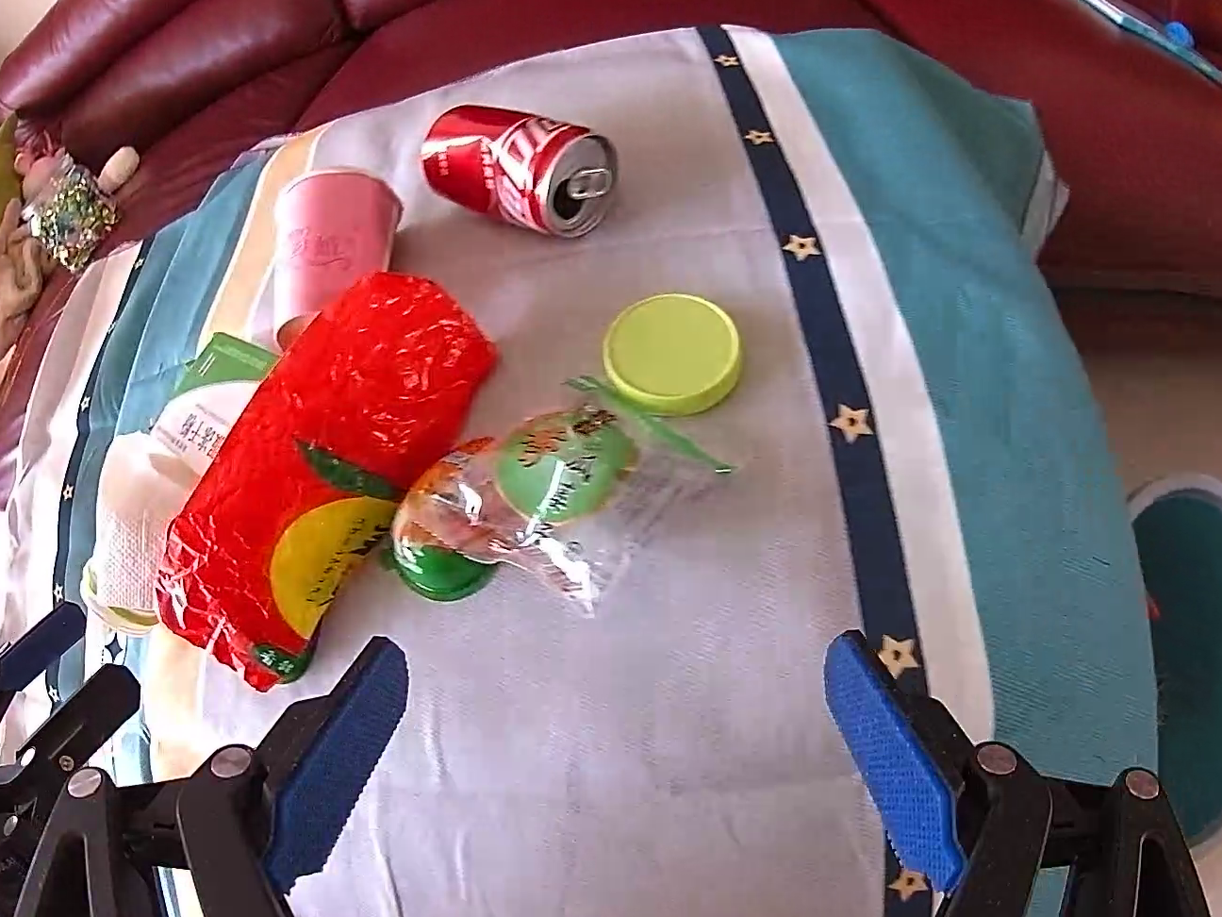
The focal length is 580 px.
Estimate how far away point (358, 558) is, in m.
0.227
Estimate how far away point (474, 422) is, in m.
0.248
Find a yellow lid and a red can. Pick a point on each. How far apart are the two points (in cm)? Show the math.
Yellow lid: pixel (674, 349), depth ≈ 22.7 cm
Red can: pixel (528, 171), depth ≈ 23.0 cm
Gap across the image ≈ 10.7 cm
Depth gap = 23.0 - 22.7 = 0.3 cm
Total distance = √(gap across the image² + depth gap²) = √(10.7² + 0.3²) = 10.7 cm
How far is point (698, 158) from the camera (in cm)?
27.5
